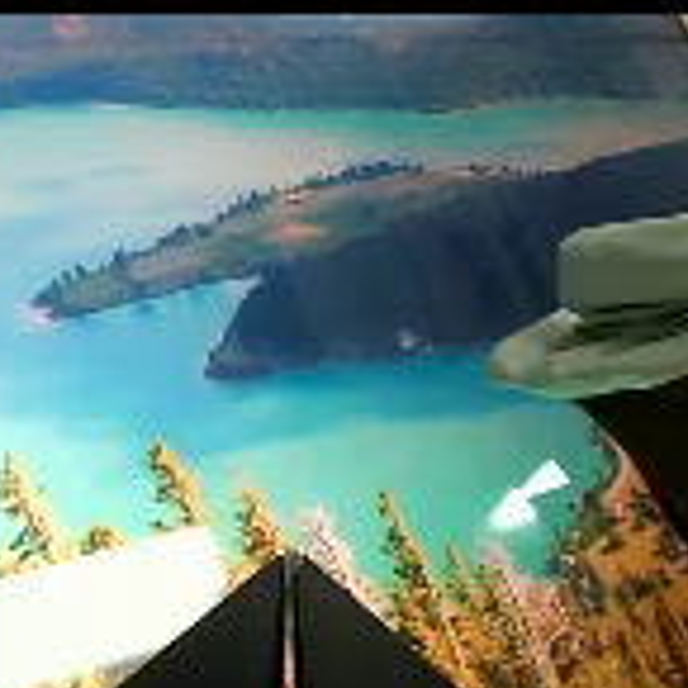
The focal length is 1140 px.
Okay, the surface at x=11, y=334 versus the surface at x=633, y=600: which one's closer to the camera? The surface at x=11, y=334.
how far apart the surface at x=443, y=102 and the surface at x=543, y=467 0.297 meters.
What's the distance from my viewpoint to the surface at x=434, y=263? 0.801 meters.
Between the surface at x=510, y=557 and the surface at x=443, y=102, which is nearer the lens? The surface at x=510, y=557.
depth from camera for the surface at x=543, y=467 0.765 meters.
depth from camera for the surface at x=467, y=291 0.804 meters.
